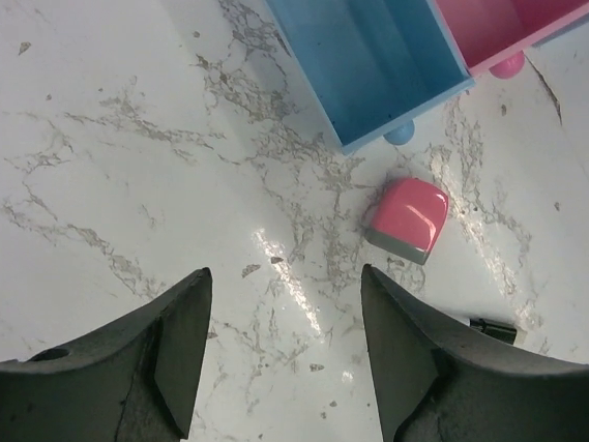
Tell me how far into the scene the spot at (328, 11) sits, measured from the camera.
Approx. 27.3cm.
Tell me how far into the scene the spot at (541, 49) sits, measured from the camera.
Approx. 27.4cm.
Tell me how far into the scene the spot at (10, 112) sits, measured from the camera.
Approx. 29.5cm.
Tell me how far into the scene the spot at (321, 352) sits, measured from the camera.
Approx. 31.1cm.
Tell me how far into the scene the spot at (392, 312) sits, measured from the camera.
Approx. 10.4cm.
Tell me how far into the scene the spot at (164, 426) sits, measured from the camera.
Approx. 9.2cm.
